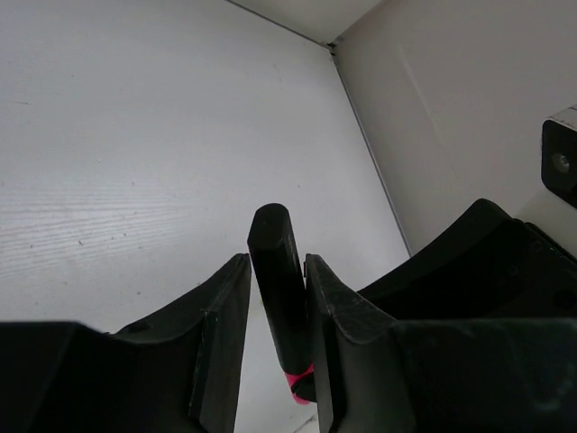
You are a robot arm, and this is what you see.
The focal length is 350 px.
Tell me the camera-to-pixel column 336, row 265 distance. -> Estimated at 61.1 cm.
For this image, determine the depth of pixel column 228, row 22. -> 62.5 cm from the camera.
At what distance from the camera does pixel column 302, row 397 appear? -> 15.6 cm, roughly.
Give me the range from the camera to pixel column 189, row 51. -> Its depth is about 52.5 cm.
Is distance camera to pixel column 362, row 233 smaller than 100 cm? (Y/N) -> Y
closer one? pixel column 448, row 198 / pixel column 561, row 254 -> Pretty sure it's pixel column 561, row 254.
